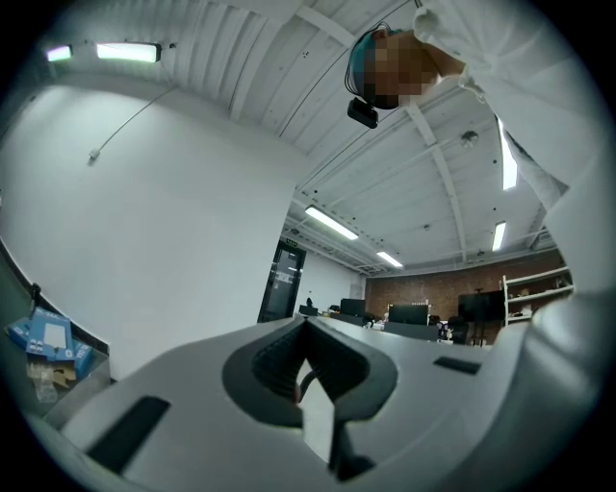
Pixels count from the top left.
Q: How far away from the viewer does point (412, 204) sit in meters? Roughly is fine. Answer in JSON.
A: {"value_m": 2.1}
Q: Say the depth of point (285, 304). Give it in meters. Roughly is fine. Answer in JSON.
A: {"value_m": 3.8}
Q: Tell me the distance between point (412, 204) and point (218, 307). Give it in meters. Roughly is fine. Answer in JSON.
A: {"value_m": 2.9}
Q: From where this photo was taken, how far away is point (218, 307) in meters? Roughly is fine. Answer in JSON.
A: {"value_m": 0.9}
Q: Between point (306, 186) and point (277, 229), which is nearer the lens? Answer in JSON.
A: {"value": "point (277, 229)"}
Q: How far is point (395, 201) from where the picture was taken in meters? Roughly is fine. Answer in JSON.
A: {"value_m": 2.2}
